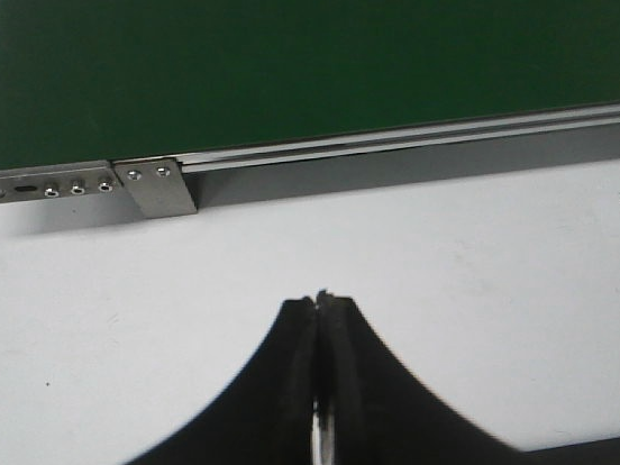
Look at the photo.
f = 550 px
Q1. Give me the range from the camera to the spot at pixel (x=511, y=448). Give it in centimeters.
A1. 6.2

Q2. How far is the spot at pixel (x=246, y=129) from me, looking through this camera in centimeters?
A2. 31.3

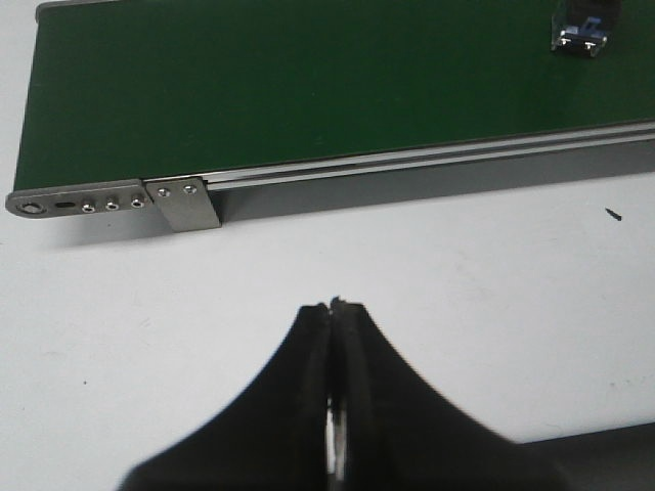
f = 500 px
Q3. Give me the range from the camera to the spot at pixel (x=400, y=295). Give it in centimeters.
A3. 35.0

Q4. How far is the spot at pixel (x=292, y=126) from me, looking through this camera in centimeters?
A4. 32.3

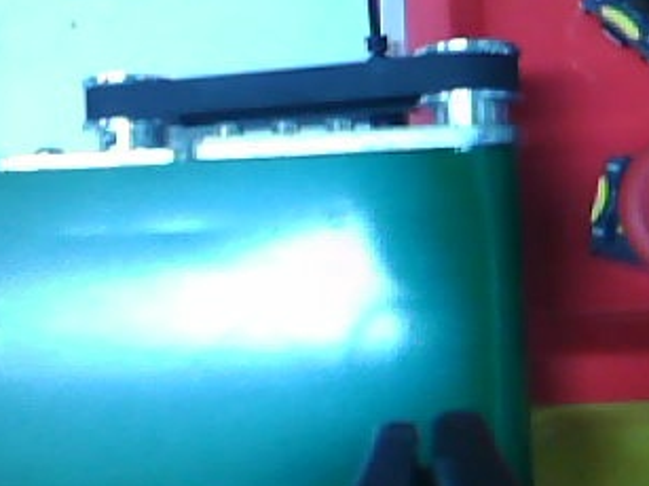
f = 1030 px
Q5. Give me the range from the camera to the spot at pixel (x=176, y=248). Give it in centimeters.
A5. 26.1

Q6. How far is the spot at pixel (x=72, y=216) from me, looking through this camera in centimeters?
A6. 26.4

